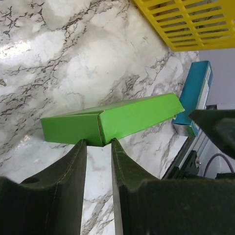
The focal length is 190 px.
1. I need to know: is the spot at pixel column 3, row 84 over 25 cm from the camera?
No.
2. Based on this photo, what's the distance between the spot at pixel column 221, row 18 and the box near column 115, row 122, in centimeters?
23.5
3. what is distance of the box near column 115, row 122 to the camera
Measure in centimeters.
14.5
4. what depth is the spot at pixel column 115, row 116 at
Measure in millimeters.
146
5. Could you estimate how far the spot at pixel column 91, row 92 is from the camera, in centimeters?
23.5
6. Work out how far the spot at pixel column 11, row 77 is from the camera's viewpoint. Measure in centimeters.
16.3
